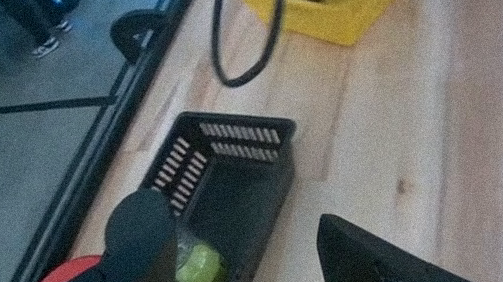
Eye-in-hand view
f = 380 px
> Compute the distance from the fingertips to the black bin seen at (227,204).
208 millimetres
